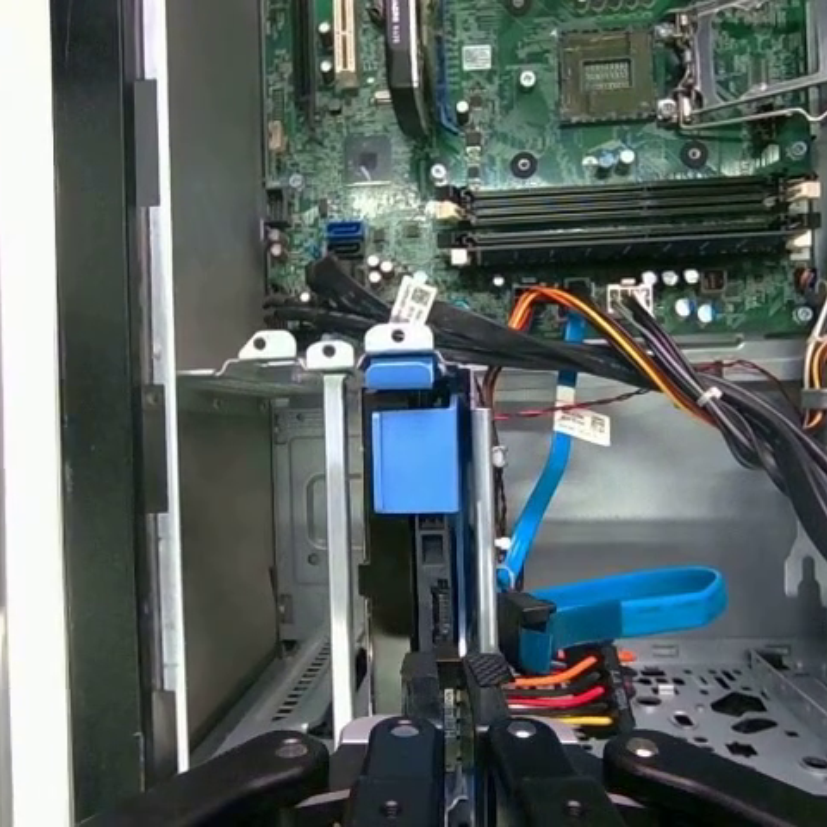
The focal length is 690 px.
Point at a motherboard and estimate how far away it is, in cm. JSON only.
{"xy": [478, 147], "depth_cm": 31.5}
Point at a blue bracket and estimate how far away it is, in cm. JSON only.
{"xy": [662, 602], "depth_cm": 19.0}
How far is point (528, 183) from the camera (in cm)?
31.2
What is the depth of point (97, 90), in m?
0.17
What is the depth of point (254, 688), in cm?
26.6
